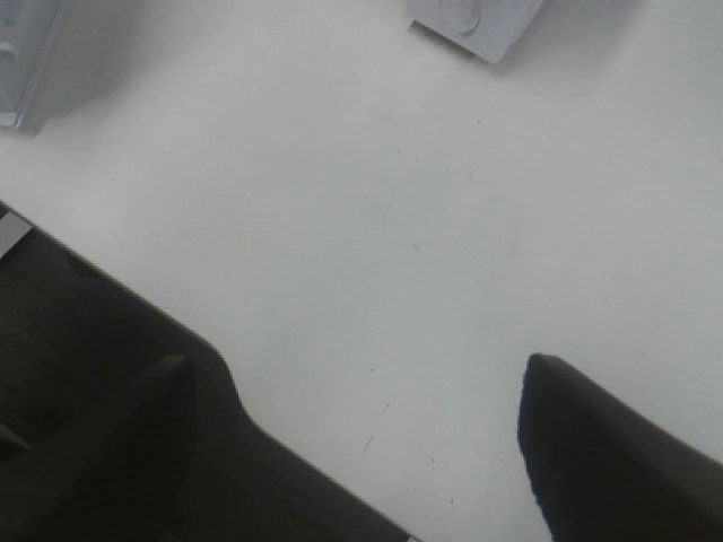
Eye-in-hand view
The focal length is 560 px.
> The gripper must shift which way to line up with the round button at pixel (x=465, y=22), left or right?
The answer is right.
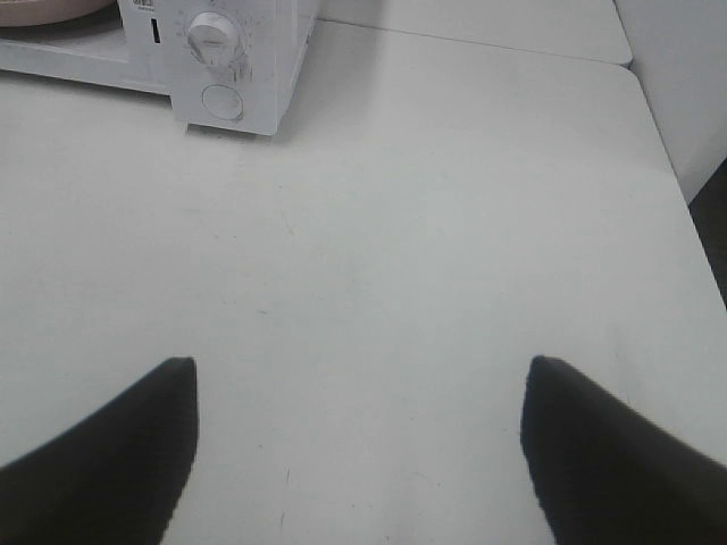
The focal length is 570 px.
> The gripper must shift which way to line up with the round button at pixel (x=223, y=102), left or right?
The answer is left.
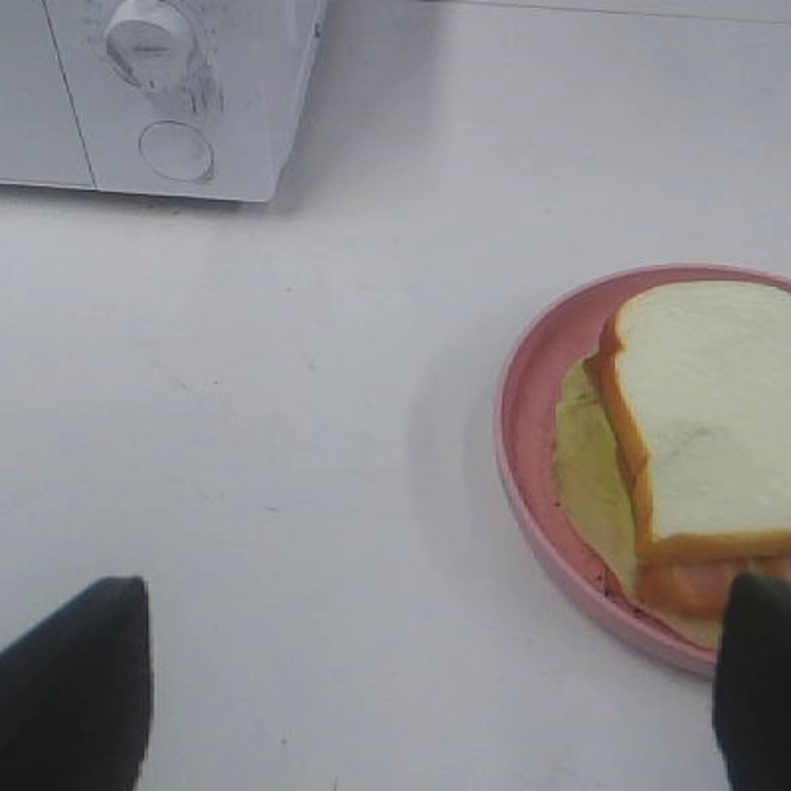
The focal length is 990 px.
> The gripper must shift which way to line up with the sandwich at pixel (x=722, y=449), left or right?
The answer is right.
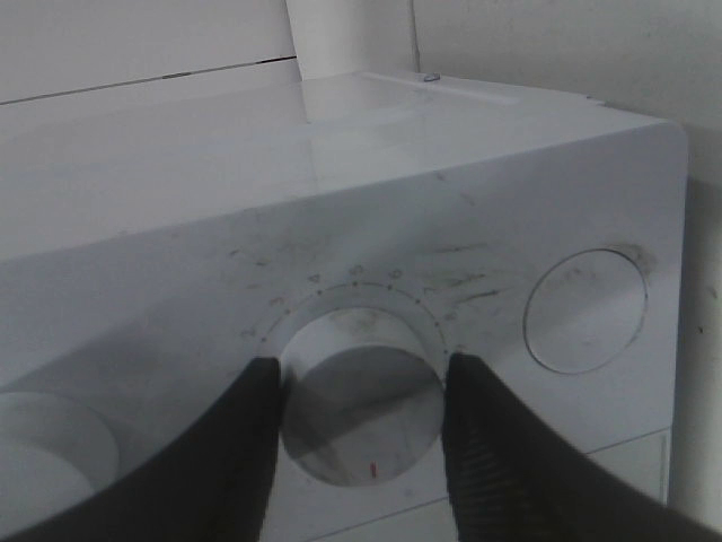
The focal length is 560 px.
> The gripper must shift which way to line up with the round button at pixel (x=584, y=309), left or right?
The answer is right.
